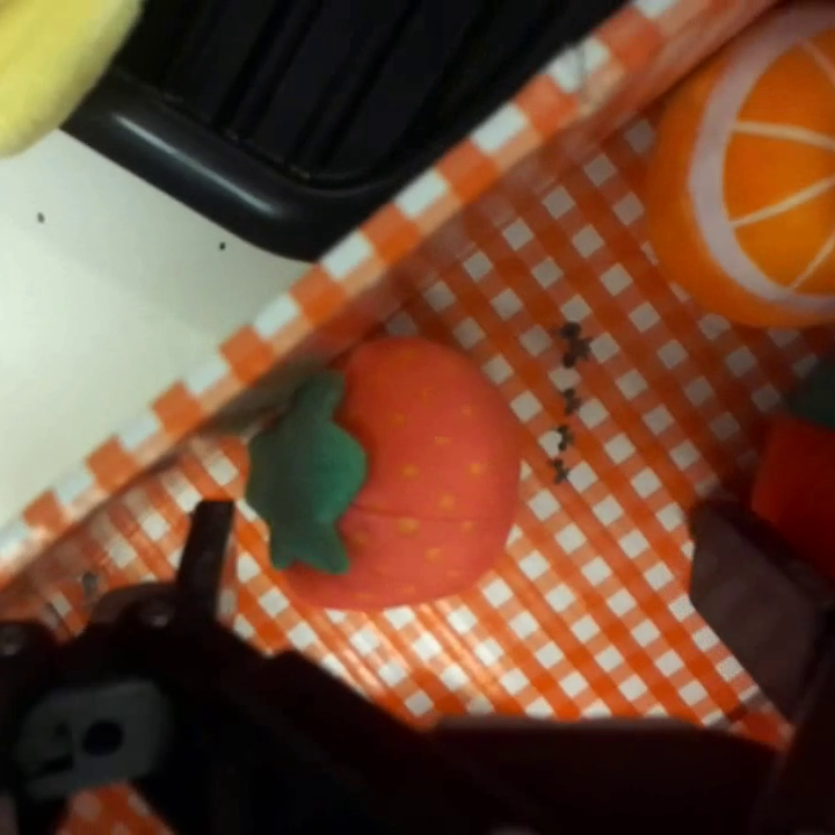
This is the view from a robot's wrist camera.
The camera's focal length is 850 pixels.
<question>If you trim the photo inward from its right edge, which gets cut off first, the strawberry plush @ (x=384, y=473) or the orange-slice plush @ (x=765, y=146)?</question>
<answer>The orange-slice plush</answer>
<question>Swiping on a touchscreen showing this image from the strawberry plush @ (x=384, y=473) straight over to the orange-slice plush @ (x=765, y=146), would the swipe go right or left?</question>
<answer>Right</answer>
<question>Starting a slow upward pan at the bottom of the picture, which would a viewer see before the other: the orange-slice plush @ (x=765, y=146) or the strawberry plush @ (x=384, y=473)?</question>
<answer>The strawberry plush</answer>
